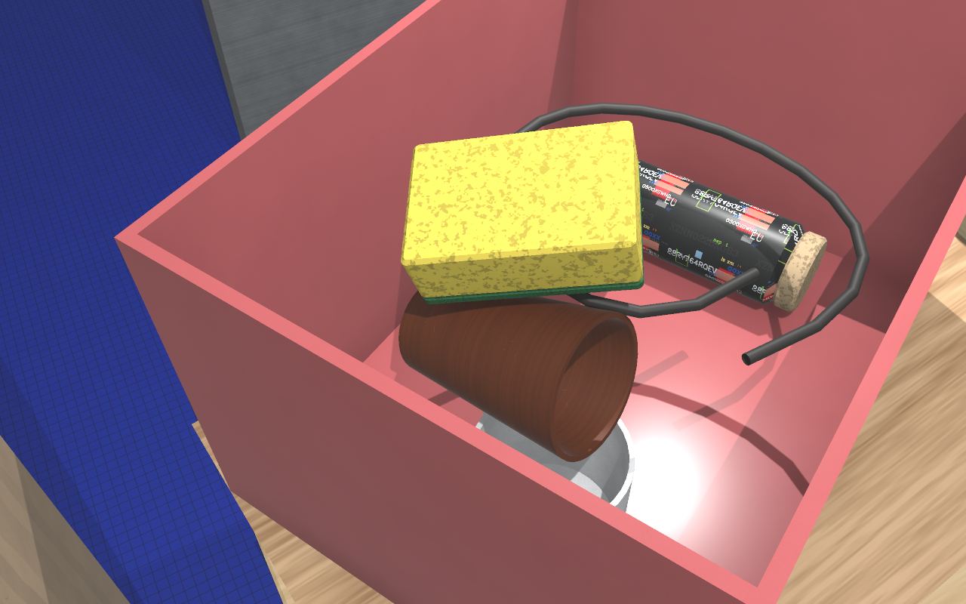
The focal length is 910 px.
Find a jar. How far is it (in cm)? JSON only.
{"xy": [727, 238], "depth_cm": 61.5}
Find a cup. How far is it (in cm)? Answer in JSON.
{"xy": [529, 365], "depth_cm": 42.6}
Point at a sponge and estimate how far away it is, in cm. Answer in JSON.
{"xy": [525, 215], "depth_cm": 41.7}
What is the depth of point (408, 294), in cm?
63.2
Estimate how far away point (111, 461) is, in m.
1.511
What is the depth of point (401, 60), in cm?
50.6
